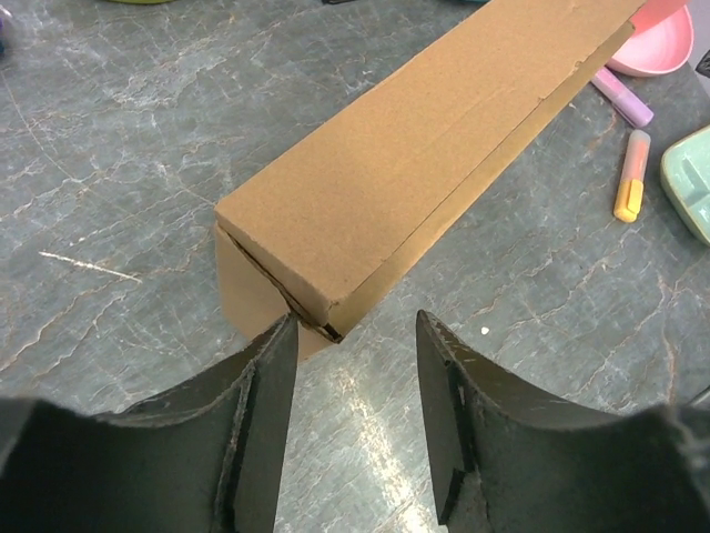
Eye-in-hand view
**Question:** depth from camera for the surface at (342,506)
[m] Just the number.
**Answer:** 0.305

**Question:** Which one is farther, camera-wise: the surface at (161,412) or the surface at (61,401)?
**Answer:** surface at (61,401)

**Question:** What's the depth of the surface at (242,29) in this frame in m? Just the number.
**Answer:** 0.386

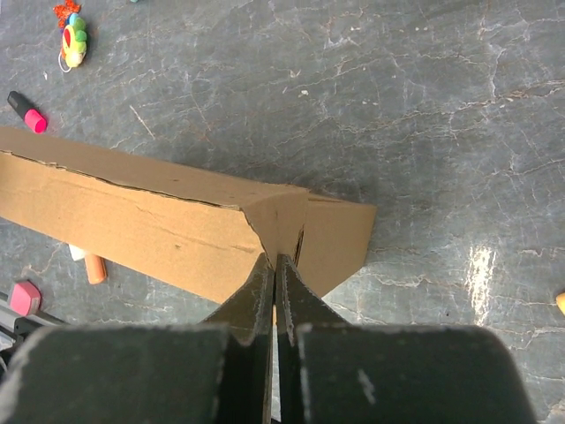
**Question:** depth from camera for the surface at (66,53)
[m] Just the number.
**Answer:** 0.496

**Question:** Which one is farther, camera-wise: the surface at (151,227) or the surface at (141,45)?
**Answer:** surface at (141,45)

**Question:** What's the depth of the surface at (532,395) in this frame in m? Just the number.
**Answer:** 0.274

